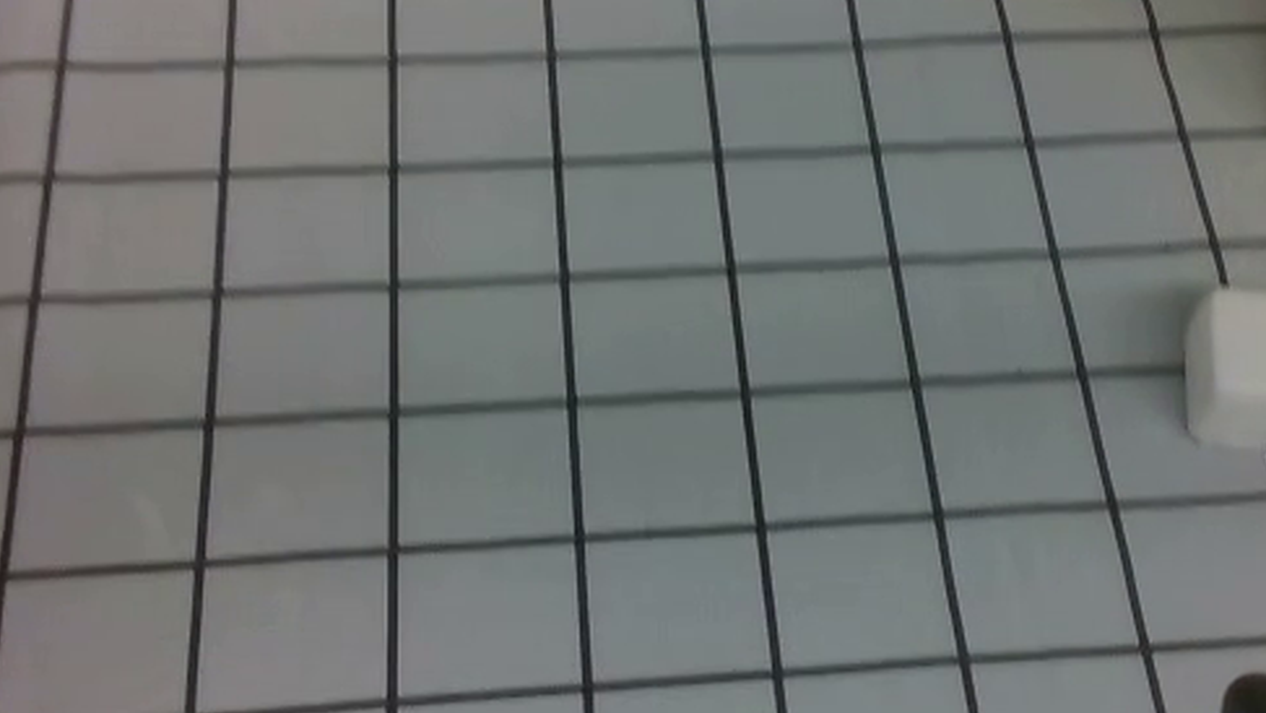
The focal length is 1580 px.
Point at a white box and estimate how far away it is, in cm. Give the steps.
Pixel: (1264, 352)
Edges: (1264, 292), (1264, 446)
Span in the image = 446 − 292 = 154 px
Actual span ≈ 5.1 cm
Depth = focal length × actual span ÷ span in the image = 1580 × 5.1 ÷ 154 = 52.3 cm
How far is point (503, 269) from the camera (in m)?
0.54
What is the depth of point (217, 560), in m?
0.48
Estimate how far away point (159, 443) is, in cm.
49.9
